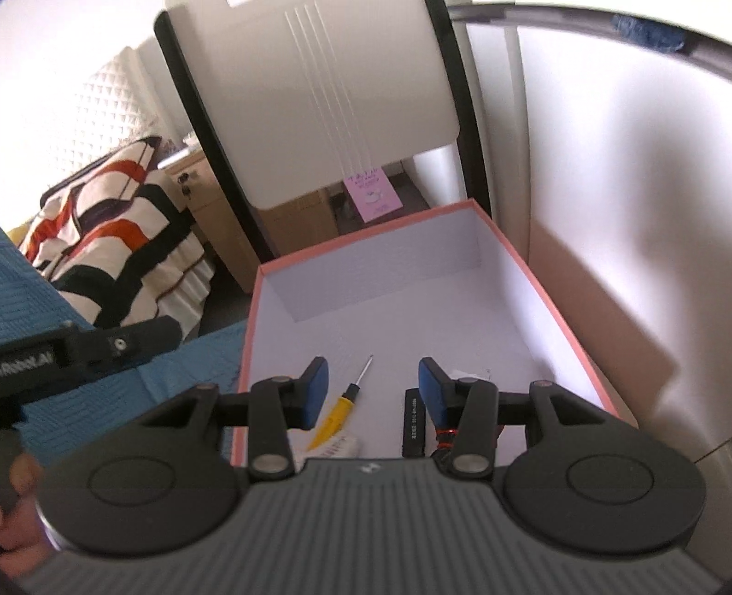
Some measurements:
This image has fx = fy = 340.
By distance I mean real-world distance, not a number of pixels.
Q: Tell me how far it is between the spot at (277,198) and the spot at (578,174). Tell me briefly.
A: About 355 millimeters, straight-line.
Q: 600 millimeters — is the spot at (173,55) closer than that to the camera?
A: yes
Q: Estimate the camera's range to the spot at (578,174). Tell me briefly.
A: Close to 252 millimeters.
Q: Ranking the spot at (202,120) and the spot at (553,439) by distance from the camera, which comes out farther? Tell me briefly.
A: The spot at (202,120) is the more distant one.
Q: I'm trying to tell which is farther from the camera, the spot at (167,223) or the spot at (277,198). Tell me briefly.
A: The farther one is the spot at (167,223).
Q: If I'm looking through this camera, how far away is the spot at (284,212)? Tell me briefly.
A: Close to 1049 millimeters.
